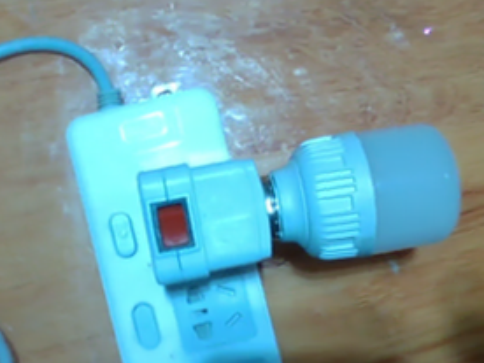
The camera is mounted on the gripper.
Quick one: is the bulb @ column 362, row 192 under 3 centimeters wide? (yes/no)
no
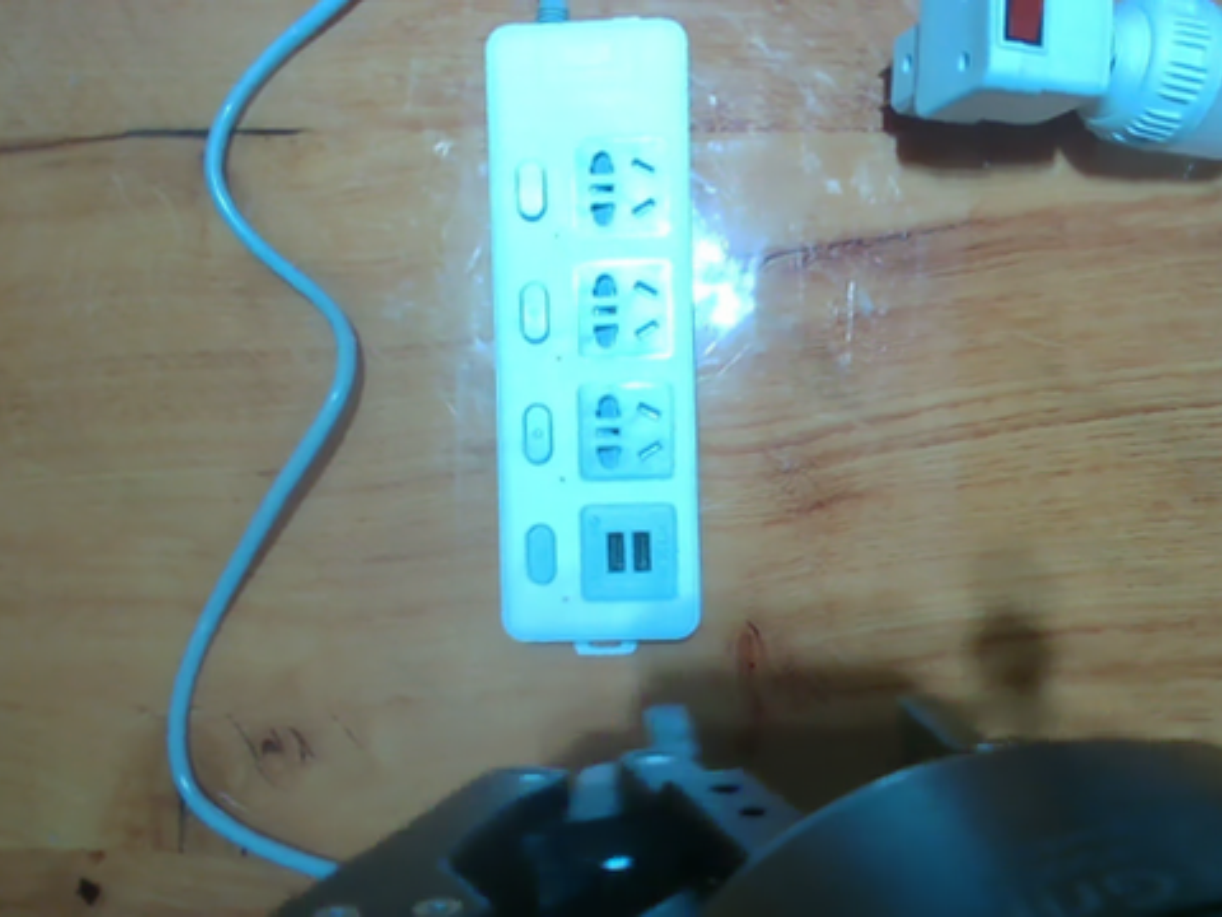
Quick one: is the socket @ column 627, row 447 under 1 centimeter wide? (yes/no)
no
